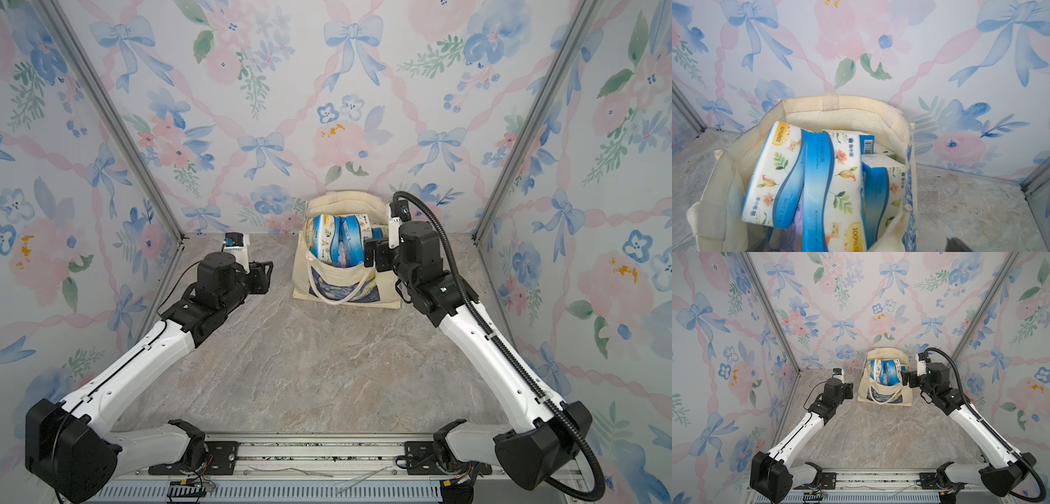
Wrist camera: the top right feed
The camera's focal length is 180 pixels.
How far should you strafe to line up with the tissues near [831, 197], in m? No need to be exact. Left 0.04 m.
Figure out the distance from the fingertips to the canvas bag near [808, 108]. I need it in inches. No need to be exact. About 12 in.
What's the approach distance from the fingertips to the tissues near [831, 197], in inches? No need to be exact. About 4 in.
